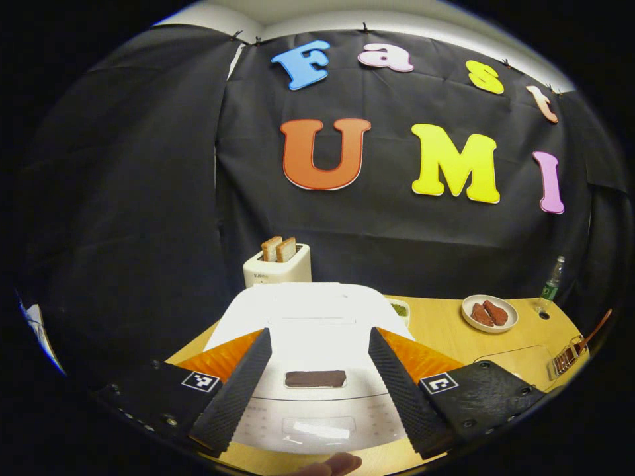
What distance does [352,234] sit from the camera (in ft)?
2.309

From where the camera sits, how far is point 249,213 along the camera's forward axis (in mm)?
750

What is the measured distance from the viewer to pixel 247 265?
0.447m

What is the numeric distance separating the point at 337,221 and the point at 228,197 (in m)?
0.422

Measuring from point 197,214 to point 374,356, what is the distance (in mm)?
740

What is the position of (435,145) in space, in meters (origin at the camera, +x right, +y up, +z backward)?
(0.397, 0.367, -0.574)

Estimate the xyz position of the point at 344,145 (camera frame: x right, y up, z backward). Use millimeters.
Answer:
(86, 354, -646)

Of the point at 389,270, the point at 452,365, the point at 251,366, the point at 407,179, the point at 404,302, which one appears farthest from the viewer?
the point at 389,270

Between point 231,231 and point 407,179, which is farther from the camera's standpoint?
point 231,231

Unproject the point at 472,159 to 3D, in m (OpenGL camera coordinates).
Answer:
(0.540, 0.322, -0.546)

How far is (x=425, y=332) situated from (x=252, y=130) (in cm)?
92.1

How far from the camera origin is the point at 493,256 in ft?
1.905

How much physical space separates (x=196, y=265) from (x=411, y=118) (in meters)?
0.969

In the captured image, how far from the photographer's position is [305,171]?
688 mm

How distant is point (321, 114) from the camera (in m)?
0.635

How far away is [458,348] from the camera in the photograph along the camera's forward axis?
337mm

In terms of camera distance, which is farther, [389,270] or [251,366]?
[389,270]

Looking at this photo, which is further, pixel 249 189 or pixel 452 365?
pixel 249 189

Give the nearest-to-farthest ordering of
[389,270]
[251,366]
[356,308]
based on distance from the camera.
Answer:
[251,366] < [356,308] < [389,270]

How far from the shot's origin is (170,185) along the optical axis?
559 mm

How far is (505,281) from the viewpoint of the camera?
578 mm

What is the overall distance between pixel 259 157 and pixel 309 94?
341 millimetres

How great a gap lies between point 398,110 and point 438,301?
2.438 ft
